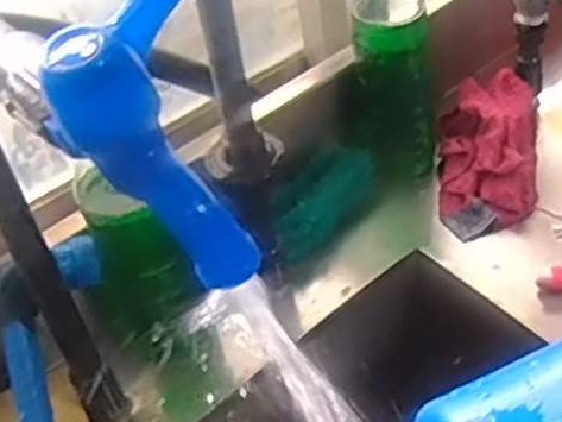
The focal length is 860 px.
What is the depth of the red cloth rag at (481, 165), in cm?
74.6
